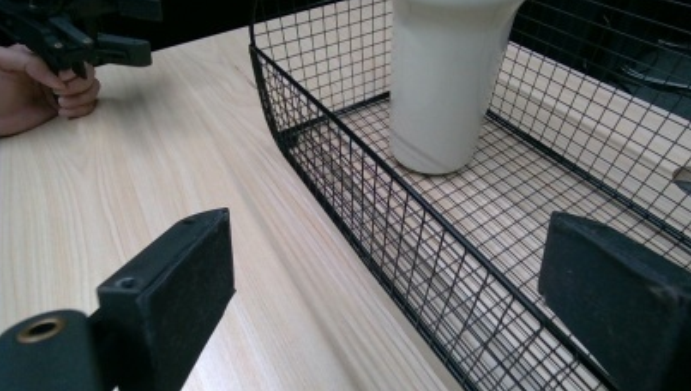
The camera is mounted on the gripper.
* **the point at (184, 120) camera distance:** 0.403m
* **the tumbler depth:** 0.253m
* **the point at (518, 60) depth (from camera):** 0.467m
